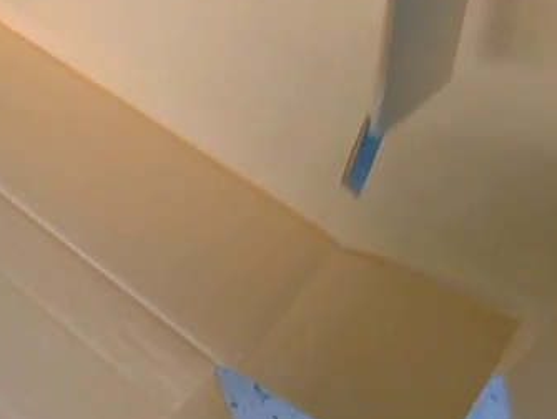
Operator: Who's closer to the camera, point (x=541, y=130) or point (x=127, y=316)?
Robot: point (x=541, y=130)
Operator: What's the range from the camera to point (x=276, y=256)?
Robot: around 16 centimetres
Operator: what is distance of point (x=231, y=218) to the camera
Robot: around 16 centimetres
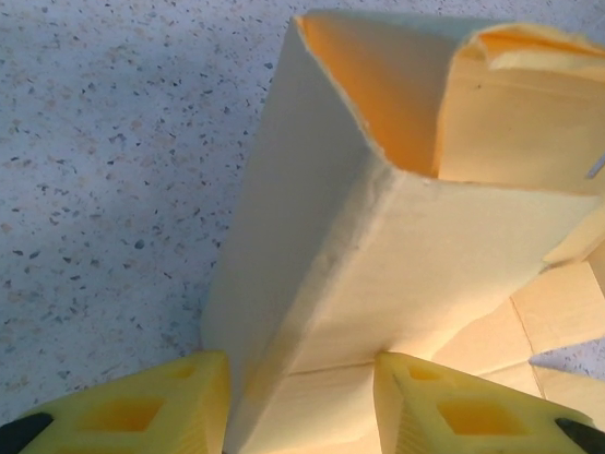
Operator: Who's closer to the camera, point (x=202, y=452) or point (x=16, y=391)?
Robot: point (x=202, y=452)
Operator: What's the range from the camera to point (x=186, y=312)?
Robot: around 15 centimetres
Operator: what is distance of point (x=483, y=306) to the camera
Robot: around 9 centimetres
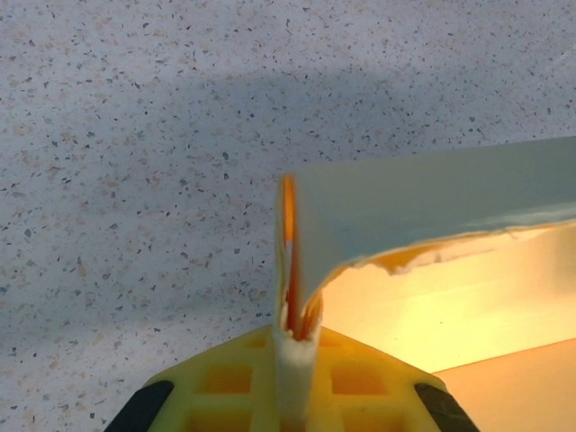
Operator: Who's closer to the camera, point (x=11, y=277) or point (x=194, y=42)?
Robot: point (x=11, y=277)
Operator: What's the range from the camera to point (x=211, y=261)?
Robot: around 17 centimetres
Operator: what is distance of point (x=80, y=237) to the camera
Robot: around 16 centimetres
